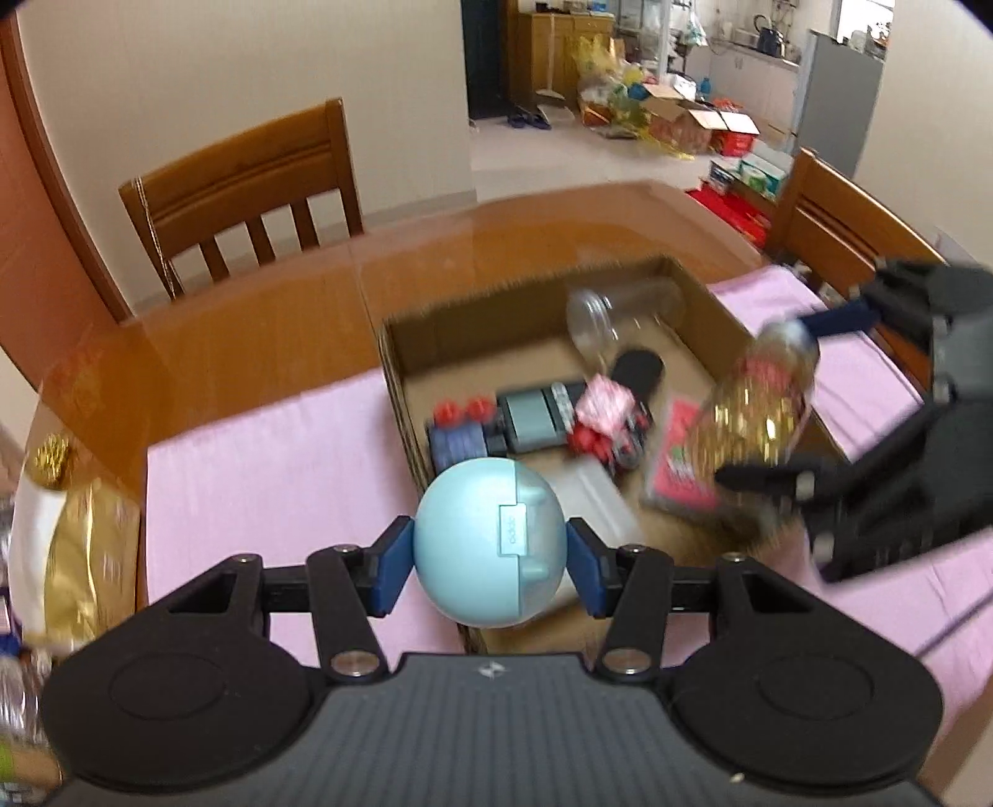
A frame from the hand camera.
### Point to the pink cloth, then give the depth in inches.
x=278, y=465, 13.0 inches

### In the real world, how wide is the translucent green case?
The camera can't see the translucent green case from here.

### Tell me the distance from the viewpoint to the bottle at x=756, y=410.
6.8 inches.

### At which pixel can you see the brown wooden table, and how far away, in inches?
x=248, y=323, 17.3 inches

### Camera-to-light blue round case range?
5.1 inches.

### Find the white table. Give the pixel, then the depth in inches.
I don't see a white table.

